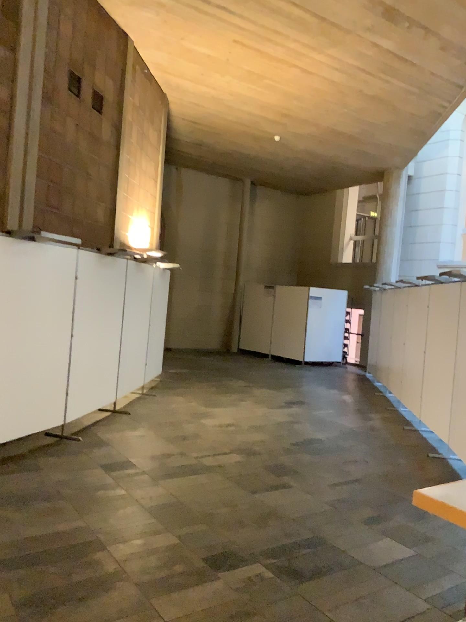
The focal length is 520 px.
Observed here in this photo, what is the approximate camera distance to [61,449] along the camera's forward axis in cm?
466

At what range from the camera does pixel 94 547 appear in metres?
3.07

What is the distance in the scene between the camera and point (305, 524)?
3598 mm

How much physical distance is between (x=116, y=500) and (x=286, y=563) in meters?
1.33

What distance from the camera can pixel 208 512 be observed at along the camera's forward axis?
12.0 feet

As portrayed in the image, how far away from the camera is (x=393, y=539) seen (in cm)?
347

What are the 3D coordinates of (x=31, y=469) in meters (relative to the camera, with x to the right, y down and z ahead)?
(-1.62, 1.33, 4.17)

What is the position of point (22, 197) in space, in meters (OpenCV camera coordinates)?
(-1.98, -1.01, 4.86)

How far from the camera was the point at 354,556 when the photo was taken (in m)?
3.22

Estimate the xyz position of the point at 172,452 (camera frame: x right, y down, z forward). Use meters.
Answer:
(-0.56, 1.39, 4.85)

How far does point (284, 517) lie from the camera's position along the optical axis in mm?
3684

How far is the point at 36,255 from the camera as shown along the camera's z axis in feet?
15.7

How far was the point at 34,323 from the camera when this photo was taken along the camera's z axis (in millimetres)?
4773

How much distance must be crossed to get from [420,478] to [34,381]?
143 inches

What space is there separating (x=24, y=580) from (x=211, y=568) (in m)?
1.00
